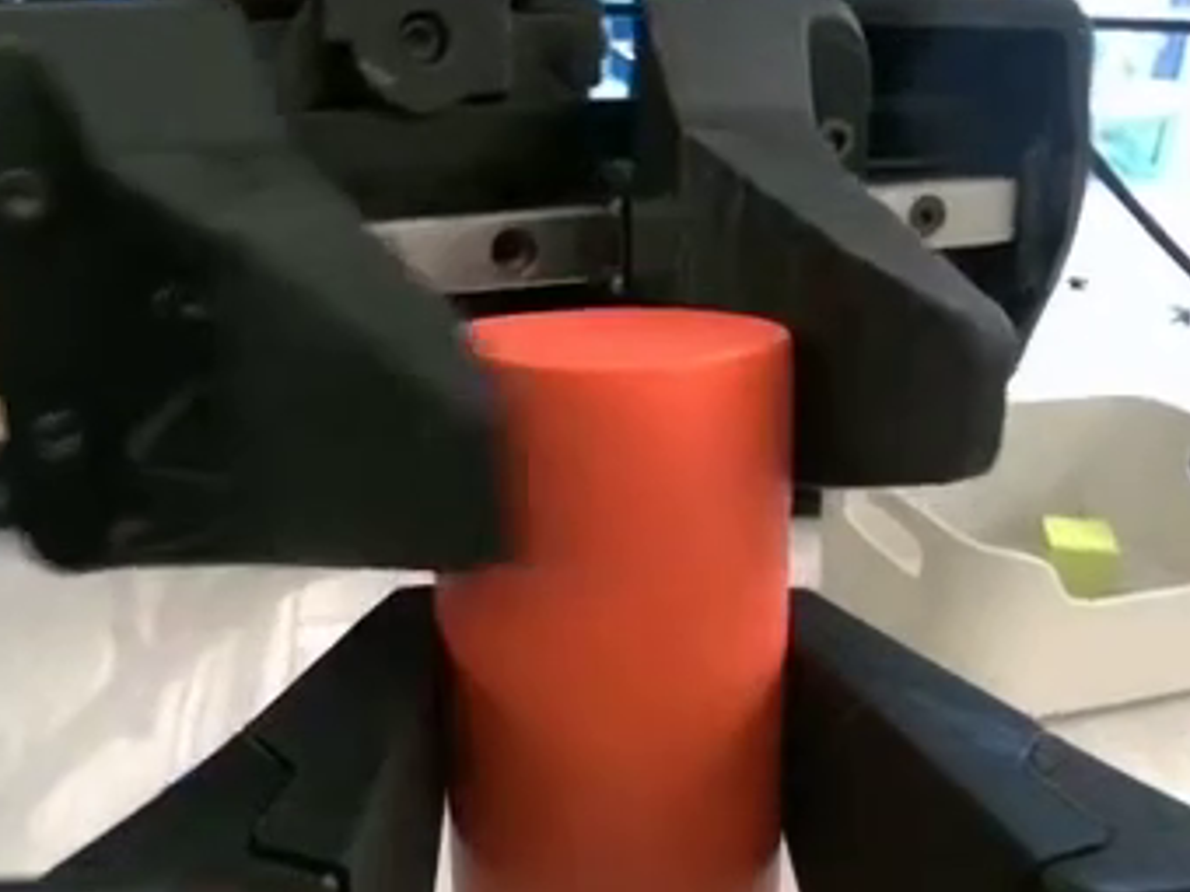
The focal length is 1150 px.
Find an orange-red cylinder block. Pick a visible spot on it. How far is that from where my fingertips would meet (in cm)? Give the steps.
Where the fingertips would meet: at (632, 648), depth ≈ 10.9 cm
Orange-red cylinder block: at (610, 634), depth ≈ 8.5 cm
Ahead = object depth - fingertip depth = 8.5 - 10.9 = -2.4 cm
Right of the fingertips ≈ -0.4 cm
Down from the fingertips ≈ -0.5 cm
Distance = √(ahead² + right² + down²) = √((-2.4)² + (-0.4)² + (-0.5)²) = 2.5 cm
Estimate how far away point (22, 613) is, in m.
0.501
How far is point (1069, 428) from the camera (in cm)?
56.0
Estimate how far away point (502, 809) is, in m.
0.091
